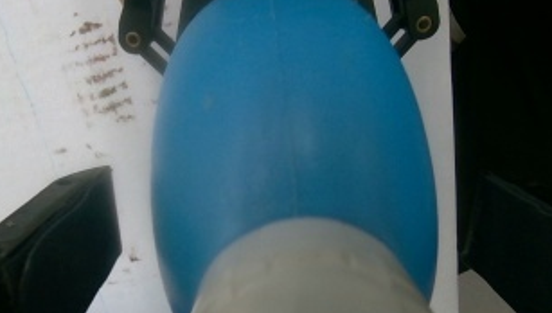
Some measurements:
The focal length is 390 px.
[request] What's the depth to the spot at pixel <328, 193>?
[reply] 8 centimetres.
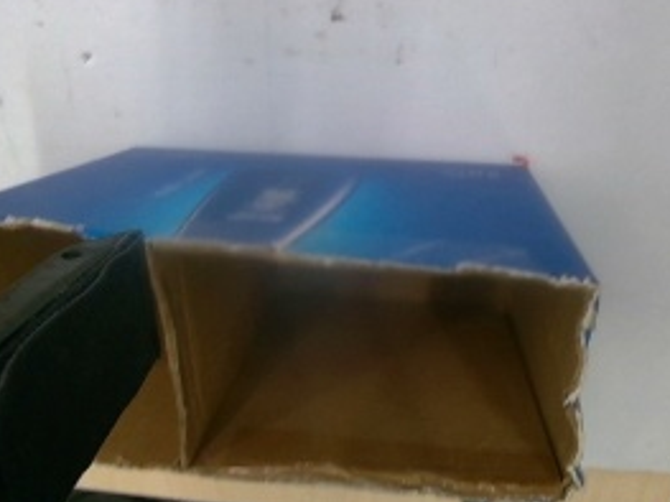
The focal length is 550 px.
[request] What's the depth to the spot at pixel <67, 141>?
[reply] 36 centimetres.
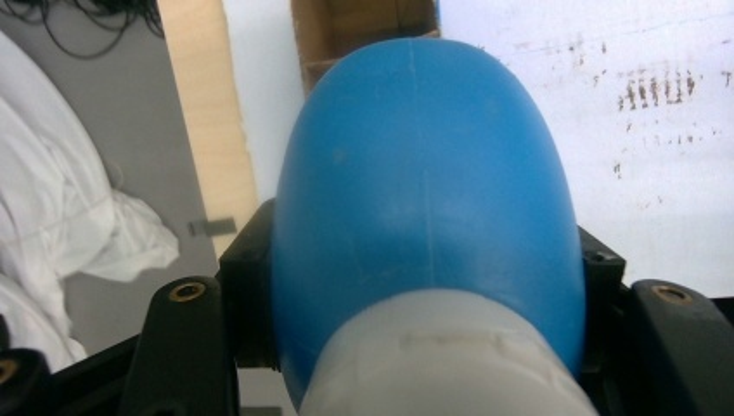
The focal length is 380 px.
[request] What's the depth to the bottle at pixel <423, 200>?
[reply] 7 centimetres.
